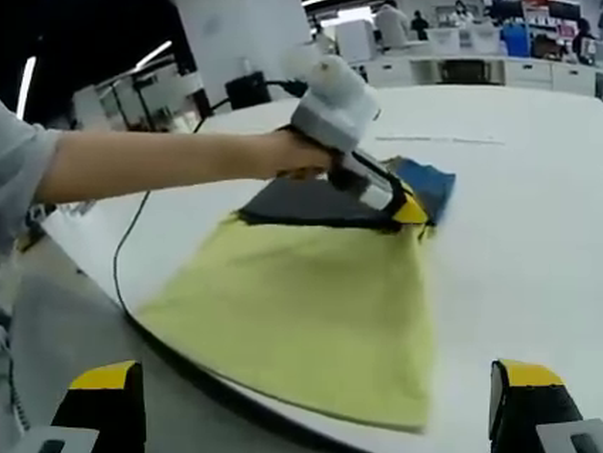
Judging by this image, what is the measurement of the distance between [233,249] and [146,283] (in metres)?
0.16

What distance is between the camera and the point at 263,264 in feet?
1.24

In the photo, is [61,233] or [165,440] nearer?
[165,440]

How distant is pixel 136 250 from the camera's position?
53.3 centimetres

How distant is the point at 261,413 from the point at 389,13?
451.3cm

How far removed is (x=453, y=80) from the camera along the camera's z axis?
8.842ft

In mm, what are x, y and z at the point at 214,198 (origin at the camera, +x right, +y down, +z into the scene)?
(-183, -60, 617)

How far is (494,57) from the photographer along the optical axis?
5.453 ft

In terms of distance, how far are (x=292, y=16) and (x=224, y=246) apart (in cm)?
339.9

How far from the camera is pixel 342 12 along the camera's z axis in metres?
4.29

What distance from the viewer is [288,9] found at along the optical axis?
9.025 feet

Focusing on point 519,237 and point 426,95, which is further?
point 426,95

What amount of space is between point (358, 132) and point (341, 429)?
24.4cm

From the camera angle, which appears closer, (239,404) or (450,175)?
(239,404)

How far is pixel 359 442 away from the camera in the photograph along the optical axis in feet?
0.58

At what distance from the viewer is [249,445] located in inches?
7.88

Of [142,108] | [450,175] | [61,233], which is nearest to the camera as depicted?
[450,175]

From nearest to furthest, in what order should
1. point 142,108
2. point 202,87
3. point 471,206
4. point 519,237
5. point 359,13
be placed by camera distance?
1. point 519,237
2. point 471,206
3. point 202,87
4. point 359,13
5. point 142,108

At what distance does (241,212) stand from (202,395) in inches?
12.26

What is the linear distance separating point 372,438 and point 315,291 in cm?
16.7

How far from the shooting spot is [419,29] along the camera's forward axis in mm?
4664

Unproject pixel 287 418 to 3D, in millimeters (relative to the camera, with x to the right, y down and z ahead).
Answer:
(-14, 157, 211)

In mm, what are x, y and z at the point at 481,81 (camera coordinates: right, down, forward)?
(1914, -1587, 2543)
